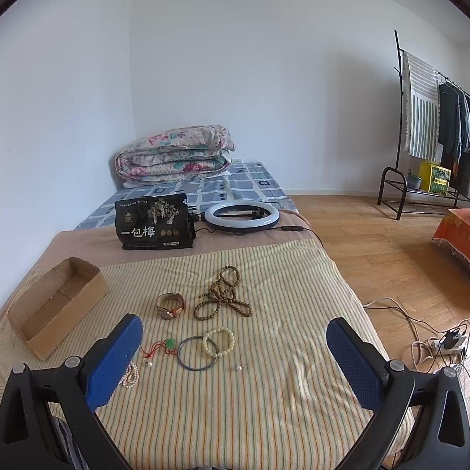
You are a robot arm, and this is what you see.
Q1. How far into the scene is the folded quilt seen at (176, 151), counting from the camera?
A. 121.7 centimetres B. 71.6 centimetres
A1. A.

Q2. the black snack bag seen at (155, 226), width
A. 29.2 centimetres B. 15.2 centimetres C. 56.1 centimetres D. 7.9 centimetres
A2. B.

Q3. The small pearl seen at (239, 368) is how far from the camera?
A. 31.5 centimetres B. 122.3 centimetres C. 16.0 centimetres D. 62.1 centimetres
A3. A.

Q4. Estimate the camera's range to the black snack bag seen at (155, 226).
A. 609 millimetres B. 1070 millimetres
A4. A.

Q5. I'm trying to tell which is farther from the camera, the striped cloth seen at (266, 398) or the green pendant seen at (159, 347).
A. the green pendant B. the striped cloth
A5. A.

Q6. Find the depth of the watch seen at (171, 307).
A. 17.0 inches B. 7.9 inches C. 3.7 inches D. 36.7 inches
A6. A.

